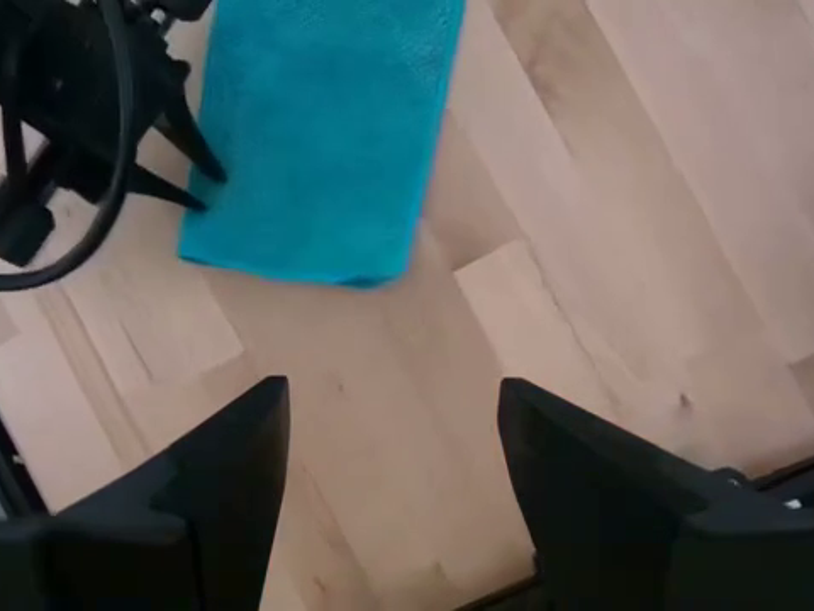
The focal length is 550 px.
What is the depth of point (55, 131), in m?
0.252
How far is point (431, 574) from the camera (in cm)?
35.3
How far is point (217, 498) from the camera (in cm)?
6.0
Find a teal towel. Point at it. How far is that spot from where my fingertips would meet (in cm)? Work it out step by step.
Where the fingertips would meet: pixel (408, 401), depth ≈ 10.9 cm
Teal towel: pixel (326, 77), depth ≈ 33.9 cm
Ahead = object depth − fingertip depth = 33.9 − 10.9 = 23.0 cm
Right of the fingertips ≈ -2.8 cm
Down from the fingertips ≈ -16.0 cm
Straight-line distance = √(ahead² + right² + down²) = √(23.0² + (-2.8)² + (-16.0)²) = 28.2 cm
